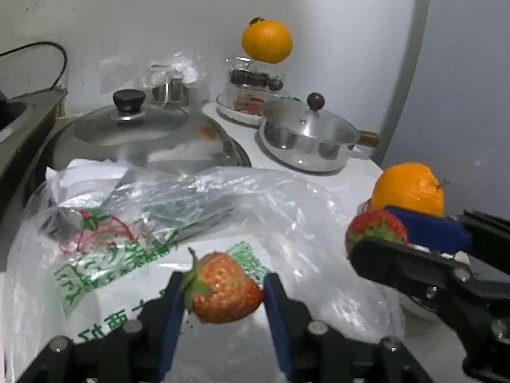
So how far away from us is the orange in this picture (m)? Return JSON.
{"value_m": 0.206}

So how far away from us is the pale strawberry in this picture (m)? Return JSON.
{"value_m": 0.100}

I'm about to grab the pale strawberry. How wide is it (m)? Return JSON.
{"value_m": 0.032}

